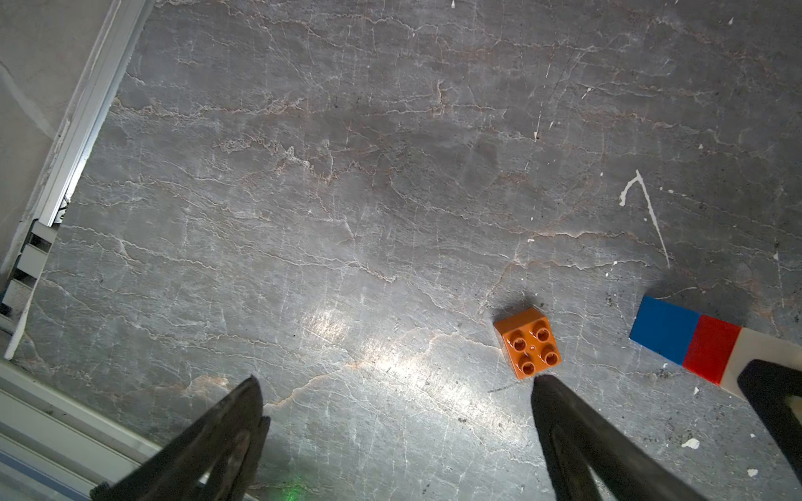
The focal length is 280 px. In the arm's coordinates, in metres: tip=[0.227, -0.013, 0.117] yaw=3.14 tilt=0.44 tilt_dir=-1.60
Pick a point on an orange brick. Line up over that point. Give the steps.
Orange brick: pixel (524, 331)
Going straight down, the gripper lands at: (399, 311)
Offset right in the image ≈ 0.082 m
Offset up in the image ≈ -0.008 m
Image right, in the arm's axes = (cos(yaw), sin(yaw)) = (cos(3.14), sin(3.14)) = (-1.000, 0.002)
Image up, in the arm's axes = (-sin(yaw), cos(yaw)) = (-0.002, -1.000)
Move = offset right * image right + offset up * image up = 0.082 * (-1.000, 0.002) + (-0.008) * (-0.002, -1.000) = (-0.082, 0.008) m
New position = tip + move = (0.227, -0.013) + (-0.082, 0.008) = (0.145, -0.005) m
Length of the move = sqrt((-0.082)^2 + 0.008^2) = 0.082 m
Lined up before the move (within 0.02 m)? 0.082 >= 0.02, so no
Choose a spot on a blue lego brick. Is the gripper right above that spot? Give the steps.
Blue lego brick: pixel (664, 327)
Going straight down, the gripper lands at: (399, 311)
Offset right in the image ≈ 0.170 m
Offset up in the image ≈ -0.006 m
Image right, in the arm's axes = (cos(yaw), sin(yaw)) = (cos(3.14), sin(3.14)) = (-1.000, 0.002)
Image up, in the arm's axes = (-sin(yaw), cos(yaw)) = (-0.002, -1.000)
Move = offset right * image right + offset up * image up = 0.170 * (-1.000, 0.002) + (-0.006) * (-0.002, -1.000) = (-0.170, 0.006) m
New position = tip + move = (0.227, -0.013) + (-0.170, 0.006) = (0.057, -0.007) m
Length of the move = sqrt((-0.170)^2 + 0.006^2) = 0.170 m
Lined up (within 0.02 m)? 0.170 >= 0.02, so no
